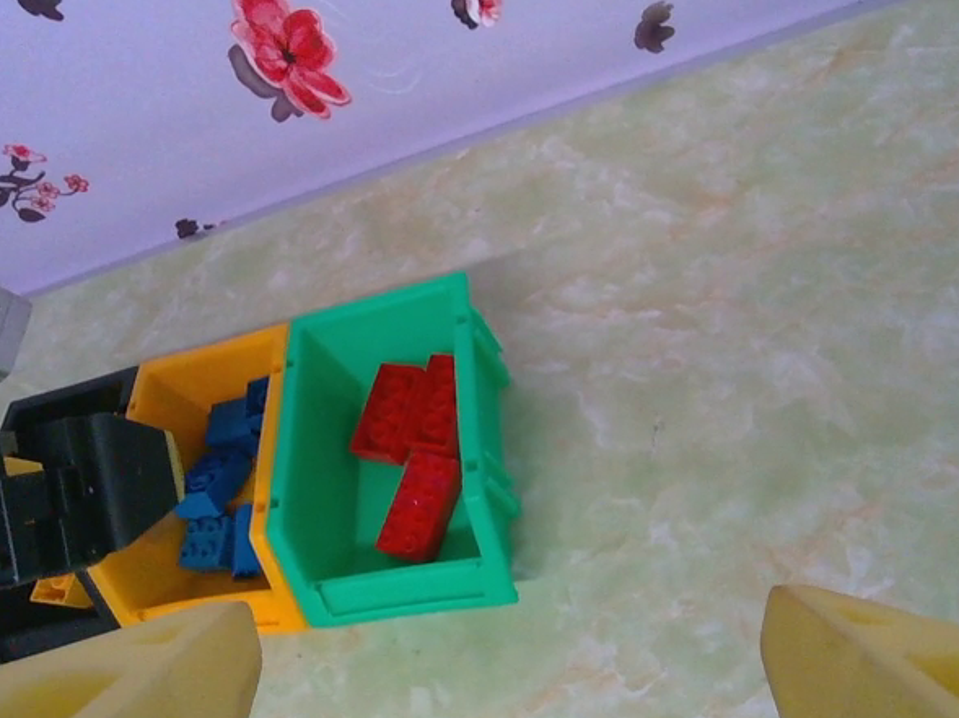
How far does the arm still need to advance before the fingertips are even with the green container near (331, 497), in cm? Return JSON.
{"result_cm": 24.8}

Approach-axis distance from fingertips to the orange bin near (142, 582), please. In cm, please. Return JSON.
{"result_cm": 22.6}

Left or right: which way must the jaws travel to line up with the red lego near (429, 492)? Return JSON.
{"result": "left"}

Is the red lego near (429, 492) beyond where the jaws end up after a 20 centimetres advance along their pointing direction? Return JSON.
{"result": true}

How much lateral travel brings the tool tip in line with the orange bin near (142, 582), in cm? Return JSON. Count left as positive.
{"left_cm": 21.8}

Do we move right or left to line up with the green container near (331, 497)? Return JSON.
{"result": "left"}

